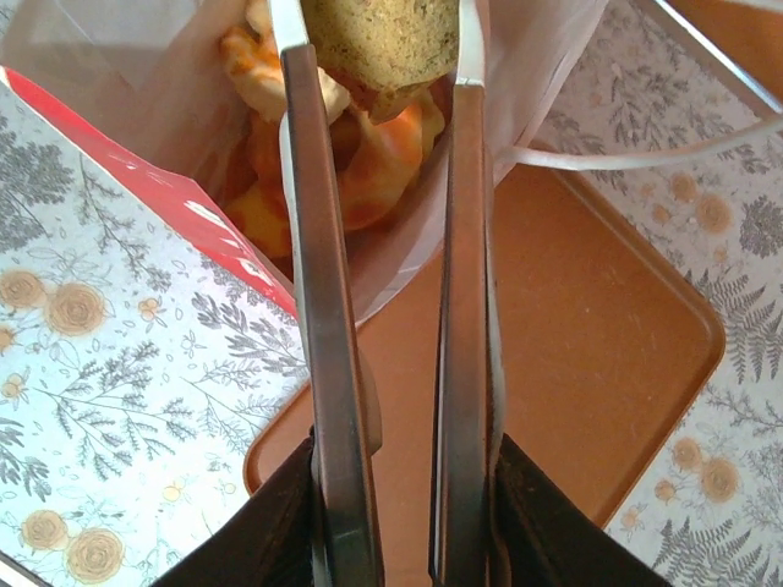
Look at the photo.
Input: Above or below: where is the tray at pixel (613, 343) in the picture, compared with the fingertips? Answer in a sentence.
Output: In the picture, the tray at pixel (613, 343) is above the fingertips.
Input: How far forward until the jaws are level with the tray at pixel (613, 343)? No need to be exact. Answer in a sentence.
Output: That'd be 289 millimetres.
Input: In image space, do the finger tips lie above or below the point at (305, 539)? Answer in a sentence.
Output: In the image, the finger tips are above the point at (305, 539).
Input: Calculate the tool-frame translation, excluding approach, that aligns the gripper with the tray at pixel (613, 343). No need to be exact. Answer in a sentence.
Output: The gripper should go 193 millimetres to the right and 155 millimetres down.
